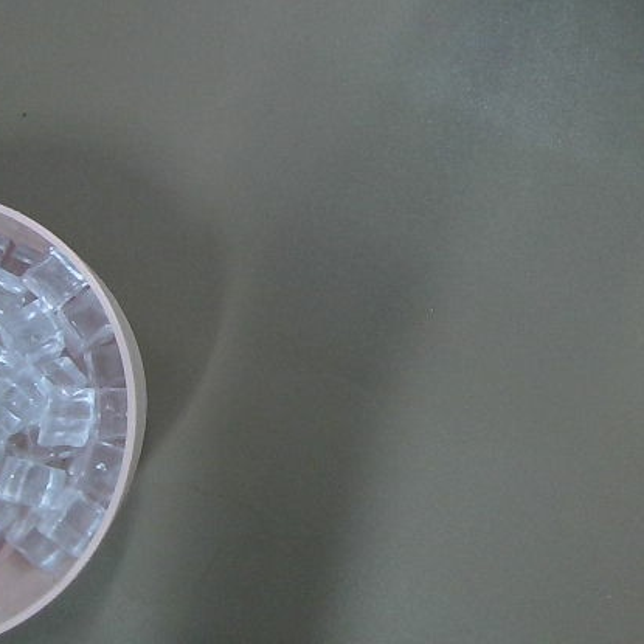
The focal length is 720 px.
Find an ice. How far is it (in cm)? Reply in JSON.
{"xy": [55, 280], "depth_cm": 33.3}
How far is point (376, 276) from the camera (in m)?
0.397
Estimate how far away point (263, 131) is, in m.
0.410
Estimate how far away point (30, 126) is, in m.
0.422
